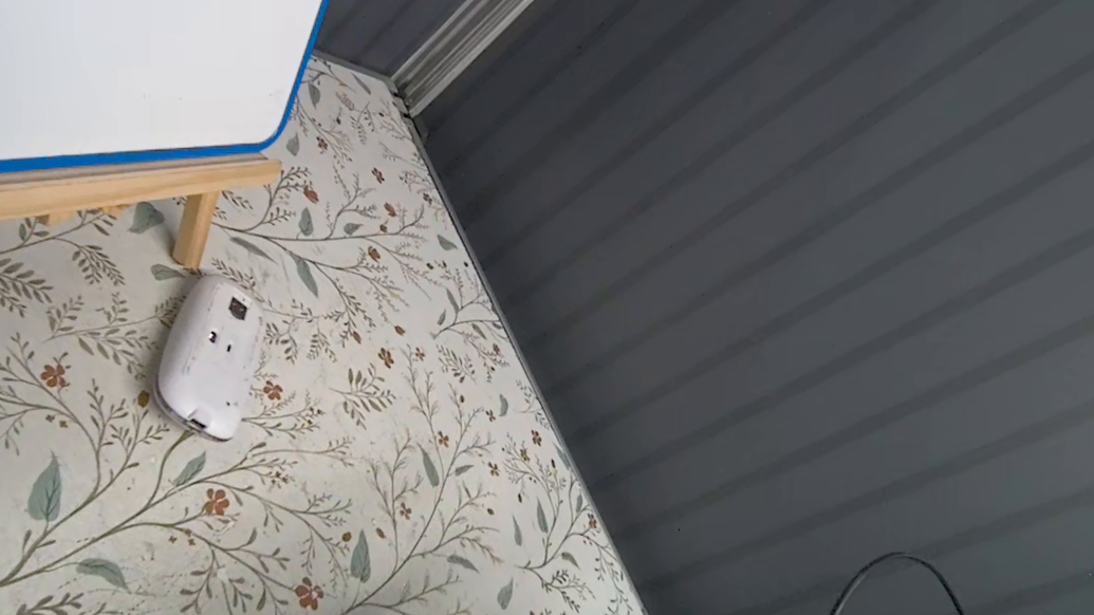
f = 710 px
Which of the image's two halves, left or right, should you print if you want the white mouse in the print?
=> left
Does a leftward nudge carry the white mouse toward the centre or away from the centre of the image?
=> away from the centre
